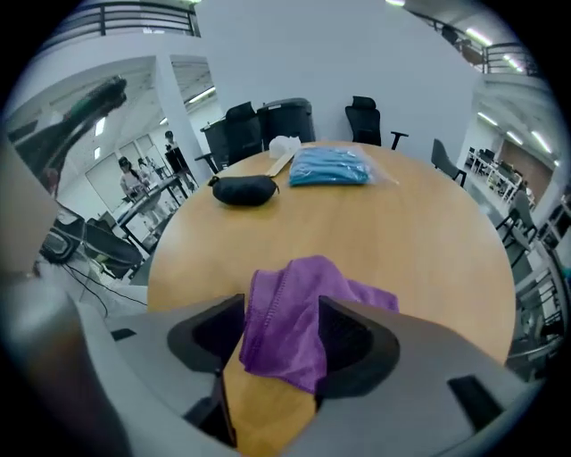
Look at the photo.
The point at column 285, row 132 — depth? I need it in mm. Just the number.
1225
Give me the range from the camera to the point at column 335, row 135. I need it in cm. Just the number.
162.3
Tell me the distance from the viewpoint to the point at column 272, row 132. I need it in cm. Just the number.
125.3
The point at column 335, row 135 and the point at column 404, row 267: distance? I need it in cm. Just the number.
214.0
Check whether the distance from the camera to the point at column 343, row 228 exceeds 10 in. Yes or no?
No.
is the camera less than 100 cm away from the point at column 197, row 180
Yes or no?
No.
